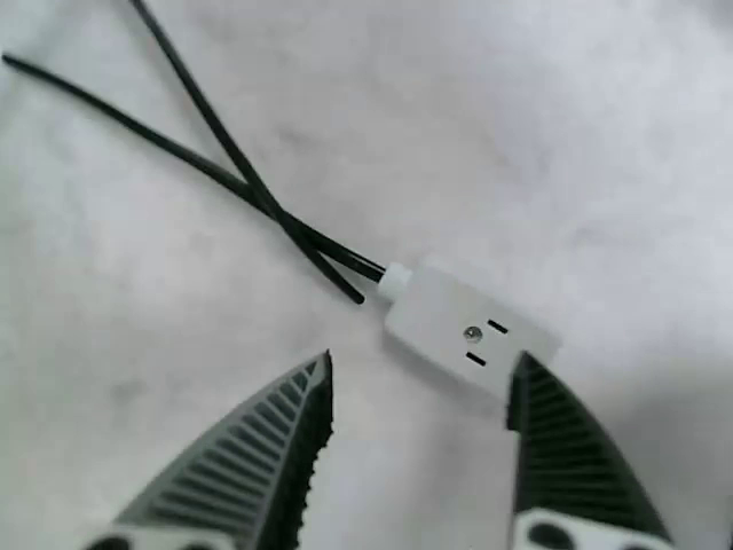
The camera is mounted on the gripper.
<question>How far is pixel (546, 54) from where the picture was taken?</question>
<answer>141 mm</answer>
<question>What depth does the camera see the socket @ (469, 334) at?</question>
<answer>167 mm</answer>
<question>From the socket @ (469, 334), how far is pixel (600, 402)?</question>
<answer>56 mm</answer>
